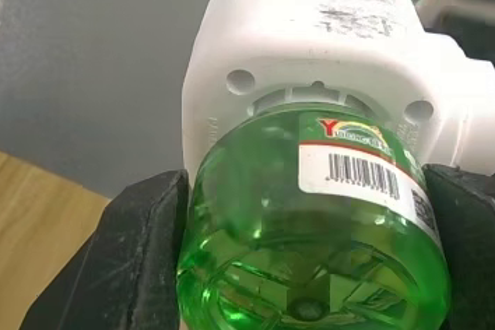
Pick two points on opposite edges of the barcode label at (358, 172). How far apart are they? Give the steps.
Real span ≈ 1.1 cm
Opposite edges: (329, 163), (397, 185)
Apparent span = sqrt((397 - 329)^2 + (185 - 163)^2) = 71 px
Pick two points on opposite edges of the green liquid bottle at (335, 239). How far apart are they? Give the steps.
Real span ≈ 3.8 cm
Opposite edges: (185, 239), (436, 239)
Apparent span = 436 - 185 = 251 px
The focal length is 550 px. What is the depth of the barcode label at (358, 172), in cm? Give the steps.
Depth = focal length * real span / apparent span = 550 * 1.1 / 71 = 8.5 cm
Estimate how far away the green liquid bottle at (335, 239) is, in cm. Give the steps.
Depth = focal length * real span / apparent span = 550 * 3.8 / 251 = 8.3 cm
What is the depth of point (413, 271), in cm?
8.1
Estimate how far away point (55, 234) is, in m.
0.49
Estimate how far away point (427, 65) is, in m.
0.11
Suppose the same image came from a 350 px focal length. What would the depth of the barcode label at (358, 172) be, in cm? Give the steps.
Depth = focal length * real span / apparent span = 350 * 1.1 / 71 = 5.4 cm
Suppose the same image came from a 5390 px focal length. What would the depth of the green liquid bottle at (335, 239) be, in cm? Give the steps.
Depth = focal length * real span / apparent span = 5390 * 3.8 / 251 = 81.6 cm
